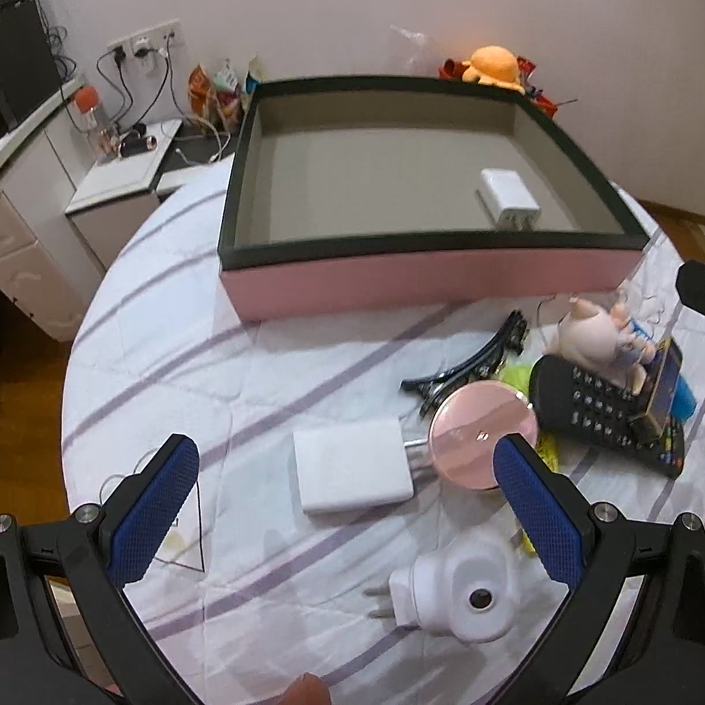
Q1. Suppose the black remote gets nudged to the right in the picture; would it end up more centred?
A1. no

Q2. Suppose the frame gets spun around a half turn. Would the black remote then be to the right or left of the white charger block located at [349, 466]?
A2. left

